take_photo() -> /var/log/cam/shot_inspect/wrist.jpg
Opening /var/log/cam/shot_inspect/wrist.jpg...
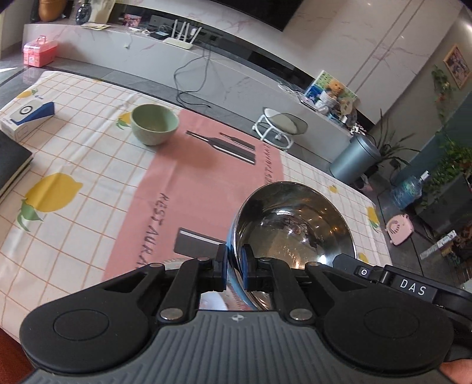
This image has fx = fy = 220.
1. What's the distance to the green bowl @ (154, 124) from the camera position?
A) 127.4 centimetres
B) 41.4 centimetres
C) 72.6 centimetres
B)
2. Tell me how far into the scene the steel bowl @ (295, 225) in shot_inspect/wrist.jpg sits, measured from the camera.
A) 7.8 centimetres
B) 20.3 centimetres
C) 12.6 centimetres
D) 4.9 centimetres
B)
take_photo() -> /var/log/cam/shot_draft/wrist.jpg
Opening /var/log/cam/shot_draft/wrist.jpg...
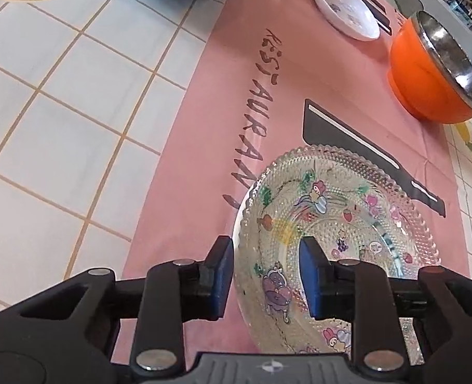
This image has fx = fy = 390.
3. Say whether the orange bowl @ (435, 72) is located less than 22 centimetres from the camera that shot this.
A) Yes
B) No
B)
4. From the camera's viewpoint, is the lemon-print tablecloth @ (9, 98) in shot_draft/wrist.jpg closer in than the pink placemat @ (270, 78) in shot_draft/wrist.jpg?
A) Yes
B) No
A)
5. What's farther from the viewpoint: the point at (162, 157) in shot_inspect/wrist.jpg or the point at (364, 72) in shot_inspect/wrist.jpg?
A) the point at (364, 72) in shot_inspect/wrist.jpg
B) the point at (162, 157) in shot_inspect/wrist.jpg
A)
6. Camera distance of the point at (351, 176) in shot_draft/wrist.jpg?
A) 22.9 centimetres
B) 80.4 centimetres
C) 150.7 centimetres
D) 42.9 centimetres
A)
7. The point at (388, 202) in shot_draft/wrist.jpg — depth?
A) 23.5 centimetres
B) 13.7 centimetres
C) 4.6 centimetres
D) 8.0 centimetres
A)
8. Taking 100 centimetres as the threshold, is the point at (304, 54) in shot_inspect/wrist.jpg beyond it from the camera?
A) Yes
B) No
A)
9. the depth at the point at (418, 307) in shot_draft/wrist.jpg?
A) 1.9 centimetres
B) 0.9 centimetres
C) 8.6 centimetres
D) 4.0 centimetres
C)
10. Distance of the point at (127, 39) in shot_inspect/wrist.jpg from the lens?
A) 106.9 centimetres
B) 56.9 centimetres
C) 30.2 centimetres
A)
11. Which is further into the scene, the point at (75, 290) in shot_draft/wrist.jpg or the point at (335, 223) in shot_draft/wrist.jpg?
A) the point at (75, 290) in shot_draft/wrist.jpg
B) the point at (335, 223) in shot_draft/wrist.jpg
B)
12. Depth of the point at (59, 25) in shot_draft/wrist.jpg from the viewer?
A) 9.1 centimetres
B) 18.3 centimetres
B)
